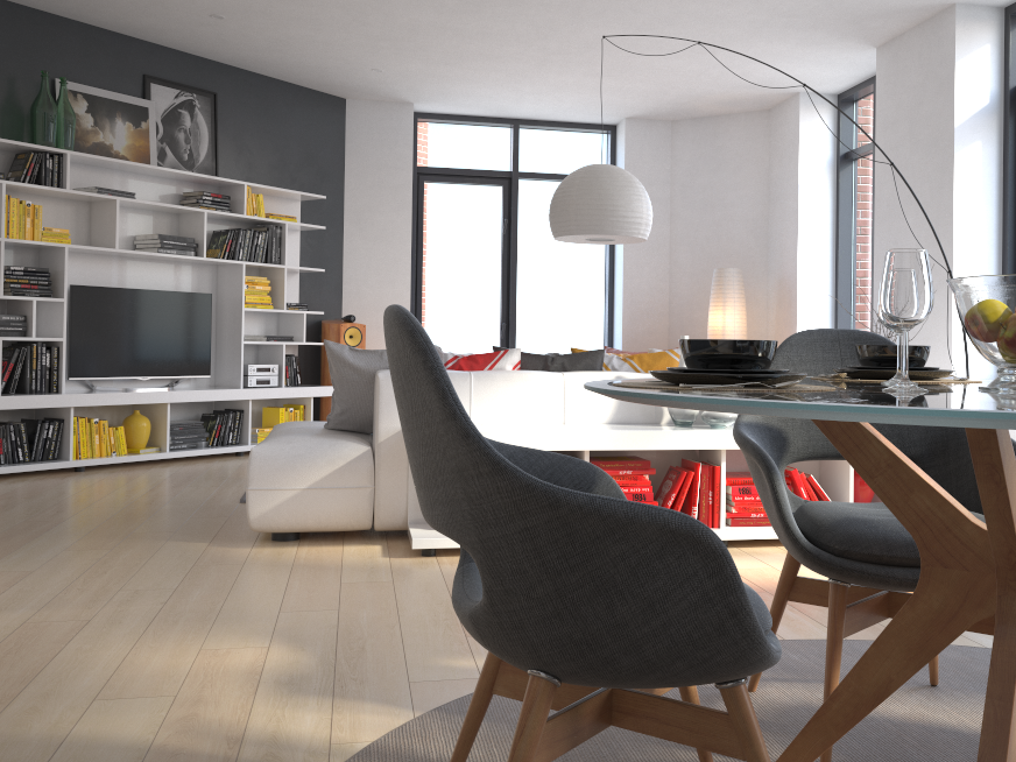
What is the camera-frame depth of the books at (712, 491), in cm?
446.7
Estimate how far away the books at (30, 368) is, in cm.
655.6
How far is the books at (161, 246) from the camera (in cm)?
740.4
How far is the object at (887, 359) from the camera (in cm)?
227.1
